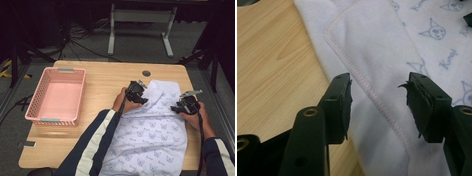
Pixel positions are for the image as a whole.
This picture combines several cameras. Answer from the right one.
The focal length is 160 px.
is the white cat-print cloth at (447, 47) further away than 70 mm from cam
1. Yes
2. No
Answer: 1. Yes
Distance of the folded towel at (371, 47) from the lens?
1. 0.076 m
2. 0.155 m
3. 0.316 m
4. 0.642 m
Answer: 2. 0.155 m
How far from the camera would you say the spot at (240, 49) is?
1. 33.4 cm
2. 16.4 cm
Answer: 2. 16.4 cm
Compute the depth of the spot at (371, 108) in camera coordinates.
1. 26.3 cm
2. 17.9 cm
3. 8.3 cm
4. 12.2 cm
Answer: 4. 12.2 cm
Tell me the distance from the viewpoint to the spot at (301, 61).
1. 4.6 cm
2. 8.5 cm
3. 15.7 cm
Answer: 3. 15.7 cm
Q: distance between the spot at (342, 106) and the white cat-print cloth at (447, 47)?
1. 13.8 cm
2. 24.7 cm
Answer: 1. 13.8 cm
